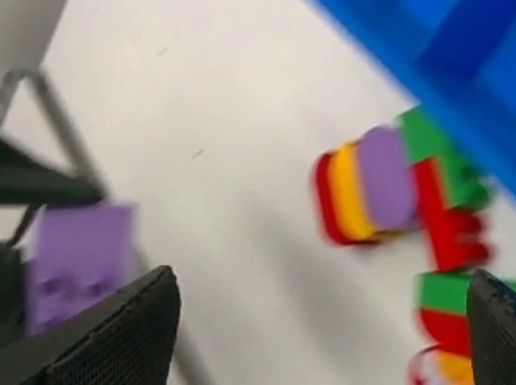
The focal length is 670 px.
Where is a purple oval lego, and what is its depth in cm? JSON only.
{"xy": [381, 158], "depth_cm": 40.1}
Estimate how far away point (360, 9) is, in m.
0.370
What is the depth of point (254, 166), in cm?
52.5
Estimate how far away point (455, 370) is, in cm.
36.1
